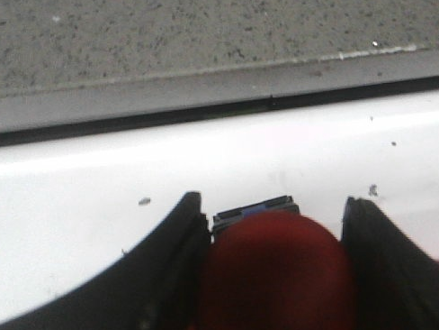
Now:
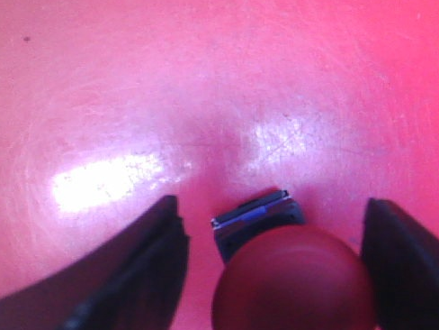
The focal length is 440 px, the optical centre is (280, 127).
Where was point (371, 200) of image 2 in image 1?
on the gripper
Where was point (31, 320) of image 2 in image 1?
on the gripper
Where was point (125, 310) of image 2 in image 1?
on the gripper
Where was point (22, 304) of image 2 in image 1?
on the gripper
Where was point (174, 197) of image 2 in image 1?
on the gripper
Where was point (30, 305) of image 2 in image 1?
on the gripper
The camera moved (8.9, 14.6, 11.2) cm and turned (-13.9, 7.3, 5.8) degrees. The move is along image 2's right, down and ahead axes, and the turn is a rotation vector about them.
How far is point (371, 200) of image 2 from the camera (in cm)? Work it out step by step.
In image 1: it moves with the camera, so can't triangulate
Depth by eye: about 11.5 cm
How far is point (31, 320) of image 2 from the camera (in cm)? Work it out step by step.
In image 1: it moves with the camera, so can't triangulate
Depth by eye: about 6.4 cm
